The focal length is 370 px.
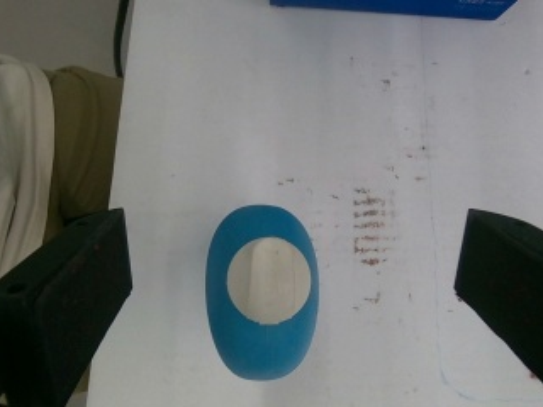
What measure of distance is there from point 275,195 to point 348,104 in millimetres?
118

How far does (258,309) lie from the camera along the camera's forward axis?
14.0 cm

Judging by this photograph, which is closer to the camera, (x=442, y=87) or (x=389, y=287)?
(x=389, y=287)

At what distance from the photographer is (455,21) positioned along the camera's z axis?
1.301ft

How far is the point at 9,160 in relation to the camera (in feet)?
1.209

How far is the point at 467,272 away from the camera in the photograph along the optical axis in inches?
3.80

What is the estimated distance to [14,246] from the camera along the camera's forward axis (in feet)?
1.199

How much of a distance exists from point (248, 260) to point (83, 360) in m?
0.074

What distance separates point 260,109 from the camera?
0.357 metres

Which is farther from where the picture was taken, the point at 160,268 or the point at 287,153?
the point at 287,153

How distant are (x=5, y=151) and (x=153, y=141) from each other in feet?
0.536

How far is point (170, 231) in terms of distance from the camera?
0.328m

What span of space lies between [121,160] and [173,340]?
0.168m

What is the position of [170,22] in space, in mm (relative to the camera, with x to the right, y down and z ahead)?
(-101, -181, 364)

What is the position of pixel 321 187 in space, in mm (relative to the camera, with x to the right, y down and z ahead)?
(47, -15, 349)

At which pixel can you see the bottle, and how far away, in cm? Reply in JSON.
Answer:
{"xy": [263, 356], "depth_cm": 16.5}

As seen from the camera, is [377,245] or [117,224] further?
[377,245]

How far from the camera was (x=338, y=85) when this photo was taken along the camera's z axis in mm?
369
